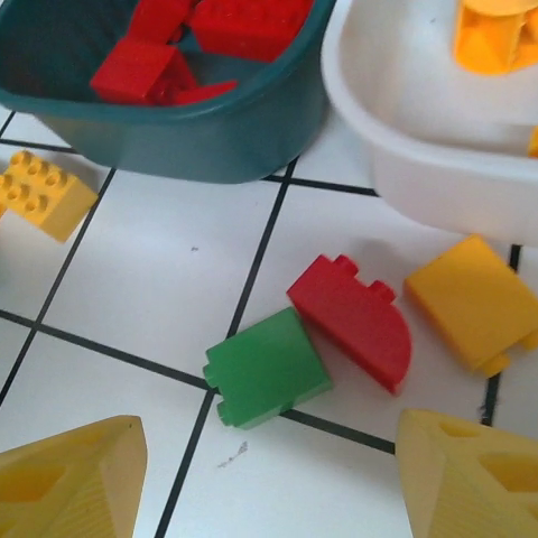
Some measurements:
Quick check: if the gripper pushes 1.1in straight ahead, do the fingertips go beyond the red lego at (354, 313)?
no
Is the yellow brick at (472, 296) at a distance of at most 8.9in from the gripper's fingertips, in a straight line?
yes
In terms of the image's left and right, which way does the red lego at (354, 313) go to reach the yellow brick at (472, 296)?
right
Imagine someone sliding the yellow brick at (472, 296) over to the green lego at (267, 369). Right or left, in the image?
left
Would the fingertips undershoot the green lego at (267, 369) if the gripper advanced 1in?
yes
